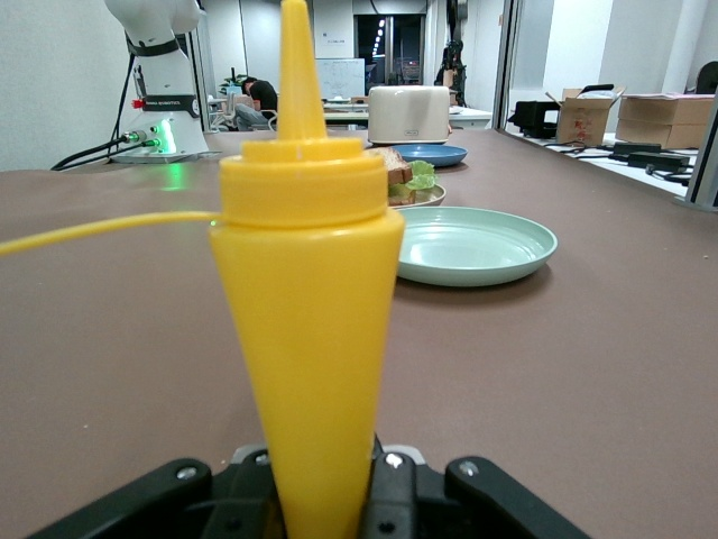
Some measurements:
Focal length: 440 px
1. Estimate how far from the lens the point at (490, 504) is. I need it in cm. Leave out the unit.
9.9
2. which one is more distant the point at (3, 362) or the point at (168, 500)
point at (3, 362)
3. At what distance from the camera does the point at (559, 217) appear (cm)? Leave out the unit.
57.9
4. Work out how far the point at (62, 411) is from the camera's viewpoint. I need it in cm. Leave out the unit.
23.6
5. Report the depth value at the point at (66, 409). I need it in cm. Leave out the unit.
23.7
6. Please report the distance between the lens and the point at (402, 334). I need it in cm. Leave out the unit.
30.7
